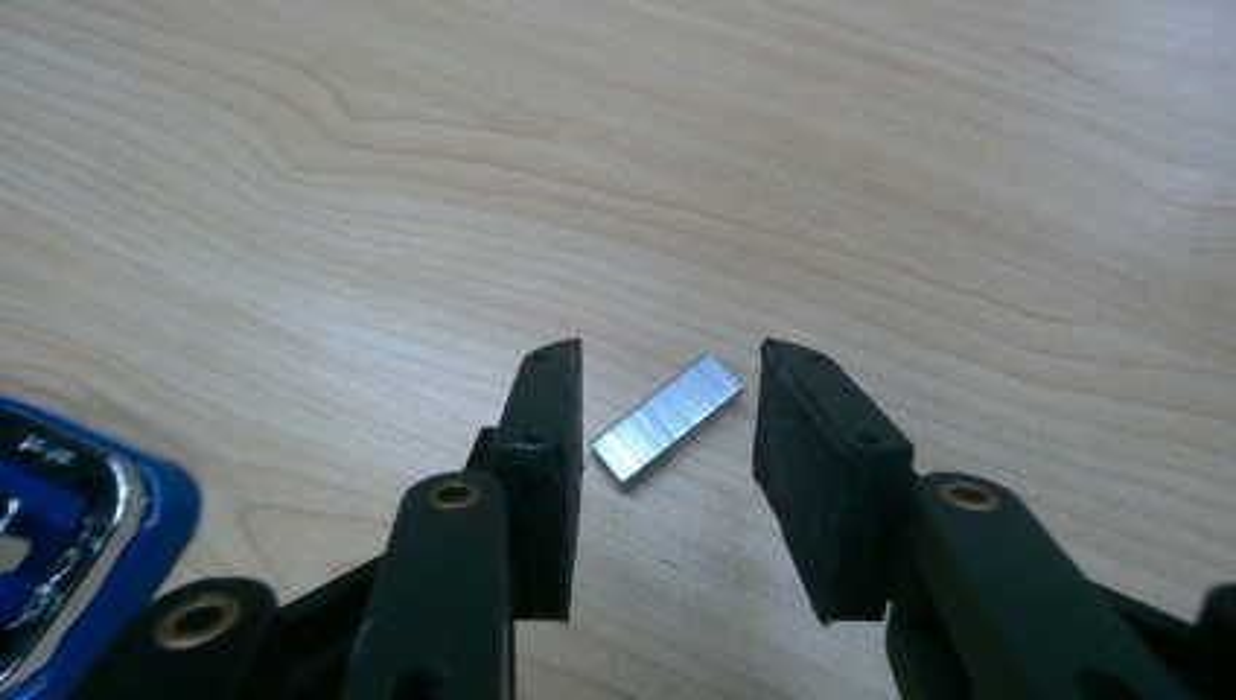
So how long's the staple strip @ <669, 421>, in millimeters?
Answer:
~35 mm
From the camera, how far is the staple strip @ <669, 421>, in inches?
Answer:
~5.6 in
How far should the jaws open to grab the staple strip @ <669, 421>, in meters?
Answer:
~0.012 m
